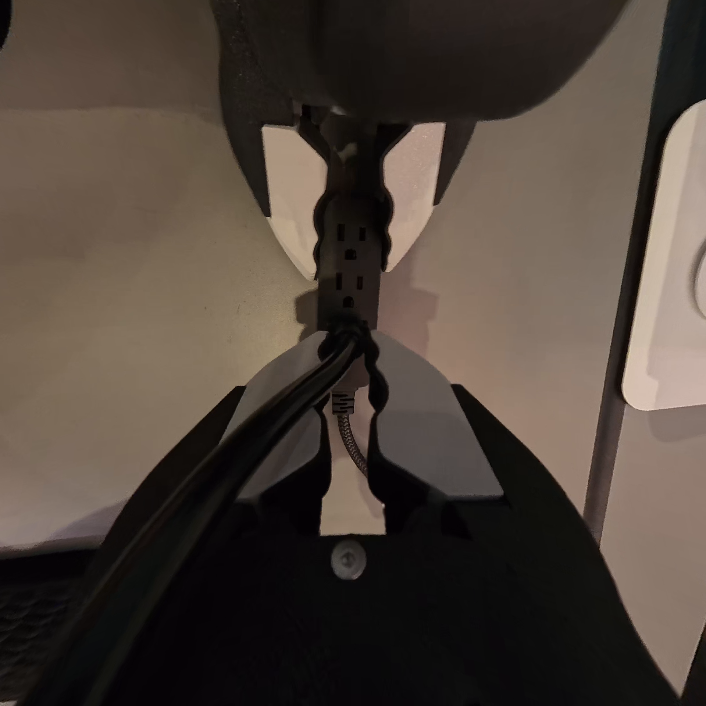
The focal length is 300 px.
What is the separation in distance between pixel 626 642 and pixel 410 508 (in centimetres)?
3.8

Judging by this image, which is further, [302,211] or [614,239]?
[614,239]

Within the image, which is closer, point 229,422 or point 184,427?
point 229,422

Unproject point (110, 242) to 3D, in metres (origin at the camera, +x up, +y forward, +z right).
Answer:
(0.070, 0.187, -0.153)

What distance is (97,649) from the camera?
0.138ft

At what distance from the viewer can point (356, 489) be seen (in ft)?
0.821

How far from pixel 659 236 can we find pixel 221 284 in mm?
317

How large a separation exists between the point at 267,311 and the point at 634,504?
1.256 ft

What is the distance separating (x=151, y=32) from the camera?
0.536 feet

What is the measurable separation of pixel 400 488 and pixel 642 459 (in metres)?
0.334

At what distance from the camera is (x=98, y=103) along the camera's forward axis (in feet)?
0.554

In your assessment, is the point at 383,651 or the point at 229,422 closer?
the point at 383,651

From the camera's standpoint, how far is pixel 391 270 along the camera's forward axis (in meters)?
0.209

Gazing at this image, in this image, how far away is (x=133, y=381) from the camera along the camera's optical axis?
0.210 meters

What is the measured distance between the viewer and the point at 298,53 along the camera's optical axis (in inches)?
3.47

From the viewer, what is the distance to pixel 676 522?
0.974 ft

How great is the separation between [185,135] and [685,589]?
0.621 metres

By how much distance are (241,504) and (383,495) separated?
1.33 inches

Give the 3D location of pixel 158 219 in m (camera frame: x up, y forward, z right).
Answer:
(0.084, 0.186, -0.122)

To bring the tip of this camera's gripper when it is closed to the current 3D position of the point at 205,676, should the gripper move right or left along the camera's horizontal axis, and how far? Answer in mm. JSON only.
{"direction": "left", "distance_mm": 18}

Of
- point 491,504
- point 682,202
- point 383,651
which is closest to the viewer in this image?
point 383,651

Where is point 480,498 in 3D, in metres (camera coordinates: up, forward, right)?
(-0.031, 0.064, 0.027)

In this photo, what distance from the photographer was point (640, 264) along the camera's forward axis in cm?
22.6

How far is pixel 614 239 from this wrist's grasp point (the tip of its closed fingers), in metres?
0.222

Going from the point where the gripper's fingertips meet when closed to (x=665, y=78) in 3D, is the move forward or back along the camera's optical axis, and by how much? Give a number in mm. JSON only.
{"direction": "forward", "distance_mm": 50}

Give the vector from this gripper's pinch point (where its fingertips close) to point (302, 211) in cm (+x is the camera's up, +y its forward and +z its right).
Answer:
(6.4, 0.2, -2.4)

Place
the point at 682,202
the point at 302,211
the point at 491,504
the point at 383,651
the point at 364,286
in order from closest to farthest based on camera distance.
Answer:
the point at 383,651, the point at 491,504, the point at 302,211, the point at 364,286, the point at 682,202
